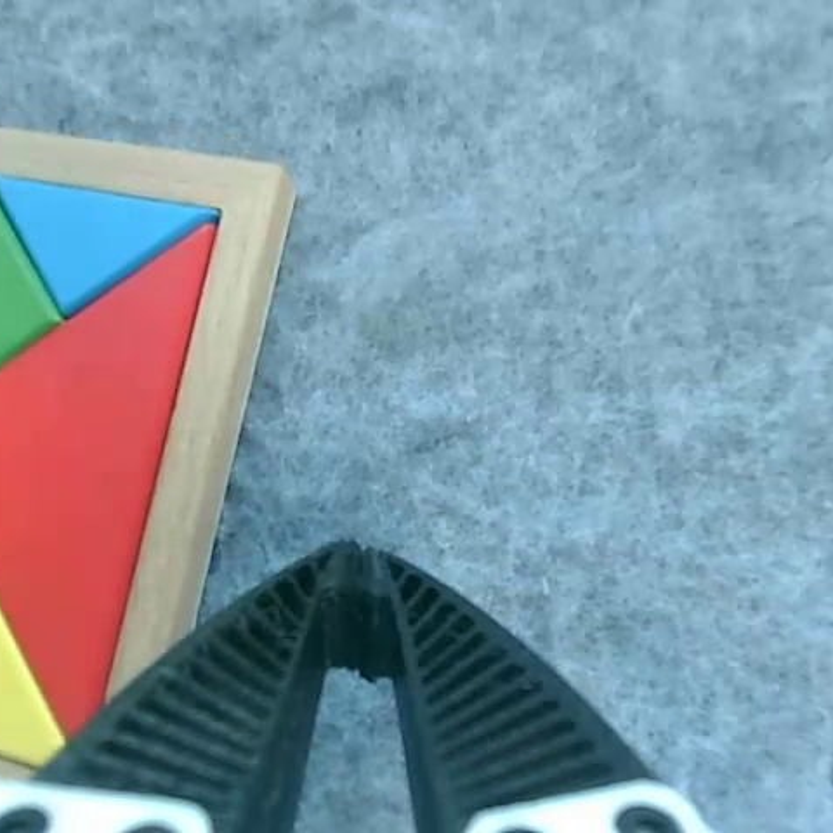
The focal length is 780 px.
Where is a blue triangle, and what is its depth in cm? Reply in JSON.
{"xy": [87, 238], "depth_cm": 14.3}
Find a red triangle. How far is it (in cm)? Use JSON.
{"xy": [45, 455], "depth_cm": 13.8}
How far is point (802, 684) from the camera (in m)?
0.12
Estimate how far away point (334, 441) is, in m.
0.14
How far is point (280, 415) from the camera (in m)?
0.14
